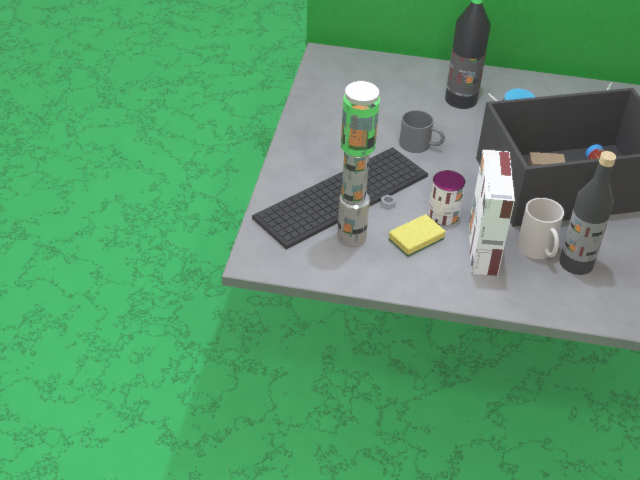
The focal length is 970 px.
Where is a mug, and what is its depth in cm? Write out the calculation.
Location: (418, 132)
Edge pixels: (422, 111), (422, 151)
Apparent size = 151 - 111 = 40 px
Physical size ≈ 10.5 cm
Depth = focal length × physical size / apparent size = 970 × 10.5 / 40 = 254.6 cm
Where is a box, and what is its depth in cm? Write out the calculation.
Location: (491, 212)
Edge pixels: (480, 274), (503, 151)
Apparent size = √((503 - 480)² + (274 - 151)²) = 125 px
Physical size ≈ 27.0 cm
Depth = focal length × physical size / apparent size = 970 × 27.0 / 125 = 209.5 cm
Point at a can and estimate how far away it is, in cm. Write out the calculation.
Location: (353, 222)
Edge pixels: (338, 218), (367, 220)
Apparent size = √((367 - 338)² + (220 - 218)²) = 29 px
Physical size ≈ 6.4 cm
Depth = focal length × physical size / apparent size = 970 × 6.4 / 29 = 214.1 cm
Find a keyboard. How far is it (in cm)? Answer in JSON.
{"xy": [324, 195], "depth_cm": 227.7}
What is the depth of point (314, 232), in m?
2.19
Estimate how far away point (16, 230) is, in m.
3.10
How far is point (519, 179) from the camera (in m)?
2.17
